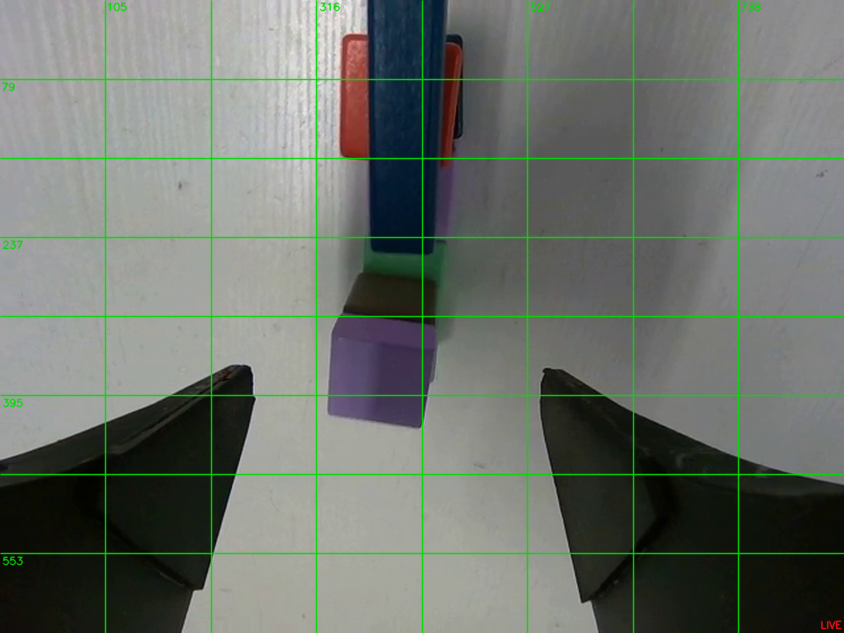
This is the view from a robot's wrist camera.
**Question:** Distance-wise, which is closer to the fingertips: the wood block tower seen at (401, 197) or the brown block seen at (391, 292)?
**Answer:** the brown block

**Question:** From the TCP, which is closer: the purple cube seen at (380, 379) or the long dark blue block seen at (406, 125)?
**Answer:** the purple cube

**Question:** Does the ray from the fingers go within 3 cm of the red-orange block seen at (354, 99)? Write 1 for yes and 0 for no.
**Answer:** 0

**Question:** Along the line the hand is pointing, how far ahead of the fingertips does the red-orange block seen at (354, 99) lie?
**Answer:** 4.4 cm

